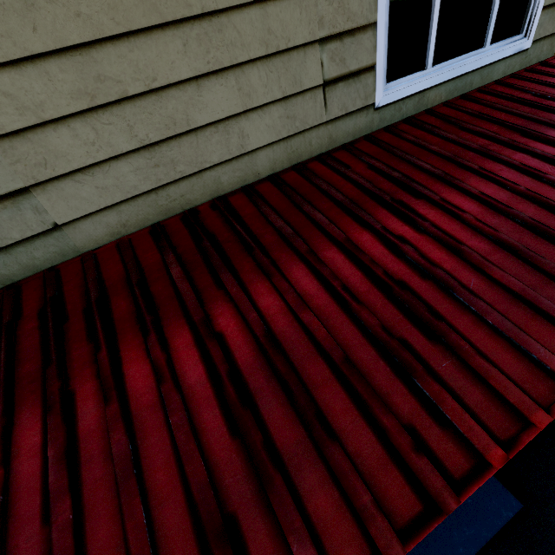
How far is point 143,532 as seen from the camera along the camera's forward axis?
936 millimetres

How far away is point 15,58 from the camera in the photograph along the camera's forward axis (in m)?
1.29

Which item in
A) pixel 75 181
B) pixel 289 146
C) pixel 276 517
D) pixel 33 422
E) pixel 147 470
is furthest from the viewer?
pixel 289 146

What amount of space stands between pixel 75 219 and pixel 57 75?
756 mm

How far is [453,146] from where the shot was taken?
7.13ft

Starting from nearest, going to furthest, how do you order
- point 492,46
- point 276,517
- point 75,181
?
point 276,517, point 75,181, point 492,46

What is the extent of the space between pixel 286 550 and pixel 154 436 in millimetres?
625

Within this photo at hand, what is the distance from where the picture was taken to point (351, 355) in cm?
125

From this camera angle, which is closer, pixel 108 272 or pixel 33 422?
pixel 33 422

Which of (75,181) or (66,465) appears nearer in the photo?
(66,465)

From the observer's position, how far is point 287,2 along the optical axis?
1.68m

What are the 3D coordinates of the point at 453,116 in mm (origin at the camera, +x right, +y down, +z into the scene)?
(1556, -1425, 2459)

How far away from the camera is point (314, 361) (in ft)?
4.12

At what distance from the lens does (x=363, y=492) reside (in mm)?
940

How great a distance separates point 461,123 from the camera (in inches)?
92.4

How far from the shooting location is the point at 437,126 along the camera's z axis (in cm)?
239

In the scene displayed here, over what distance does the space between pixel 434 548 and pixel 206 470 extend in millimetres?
3647

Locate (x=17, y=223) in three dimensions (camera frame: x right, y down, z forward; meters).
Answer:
(-1.50, -0.31, 1.61)

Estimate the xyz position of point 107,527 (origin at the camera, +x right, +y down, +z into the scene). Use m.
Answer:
(-0.59, 0.88, 0.97)

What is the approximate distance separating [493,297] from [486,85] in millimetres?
2629

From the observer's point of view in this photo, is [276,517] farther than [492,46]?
No

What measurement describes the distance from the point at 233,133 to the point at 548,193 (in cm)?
207

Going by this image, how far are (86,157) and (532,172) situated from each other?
283 centimetres
